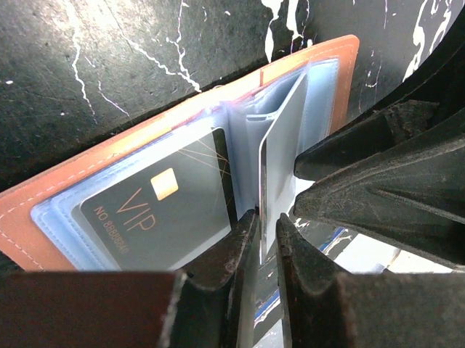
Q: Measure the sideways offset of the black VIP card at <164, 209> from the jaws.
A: Left 40 millimetres.
